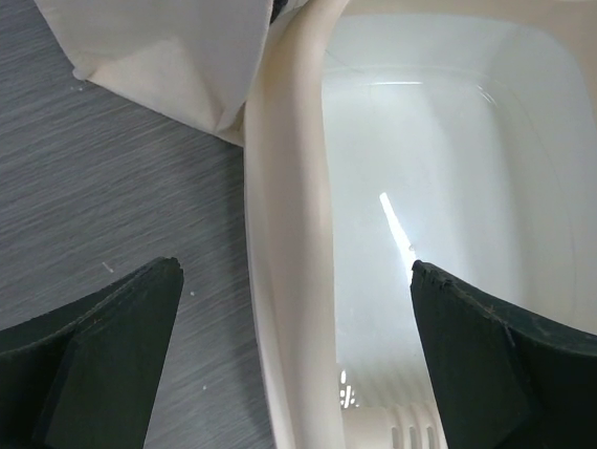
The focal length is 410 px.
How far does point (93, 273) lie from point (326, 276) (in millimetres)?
202

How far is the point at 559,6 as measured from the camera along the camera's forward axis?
10.54 inches

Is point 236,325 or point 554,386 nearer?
point 554,386

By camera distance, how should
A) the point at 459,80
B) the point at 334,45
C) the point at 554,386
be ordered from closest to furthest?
1. the point at 554,386
2. the point at 334,45
3. the point at 459,80

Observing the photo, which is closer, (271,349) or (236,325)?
(271,349)

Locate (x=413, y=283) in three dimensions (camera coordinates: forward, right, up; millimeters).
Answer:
(145, 41, -21)

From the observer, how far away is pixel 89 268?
31.6cm

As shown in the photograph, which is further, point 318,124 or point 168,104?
point 168,104

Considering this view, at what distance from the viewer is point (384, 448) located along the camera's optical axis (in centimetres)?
25.1

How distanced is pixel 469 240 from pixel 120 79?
32.7 cm

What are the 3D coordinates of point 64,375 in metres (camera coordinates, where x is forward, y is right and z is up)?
(0.076, -0.043, -0.028)

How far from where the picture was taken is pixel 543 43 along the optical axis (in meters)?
0.320

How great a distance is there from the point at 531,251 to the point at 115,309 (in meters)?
0.377

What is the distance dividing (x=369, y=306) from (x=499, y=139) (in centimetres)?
20.4

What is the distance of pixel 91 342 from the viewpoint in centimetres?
8.6

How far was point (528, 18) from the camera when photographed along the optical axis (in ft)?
0.965

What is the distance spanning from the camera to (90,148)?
32.5 centimetres

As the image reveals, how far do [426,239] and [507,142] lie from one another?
125 millimetres

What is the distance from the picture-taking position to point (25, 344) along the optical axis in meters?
0.071

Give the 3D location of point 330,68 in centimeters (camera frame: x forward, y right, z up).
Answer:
(34.9, 2.7, 13.3)

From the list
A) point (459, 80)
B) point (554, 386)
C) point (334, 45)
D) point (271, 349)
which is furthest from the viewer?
point (459, 80)

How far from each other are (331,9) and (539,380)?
193 millimetres

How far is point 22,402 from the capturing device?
6.5cm
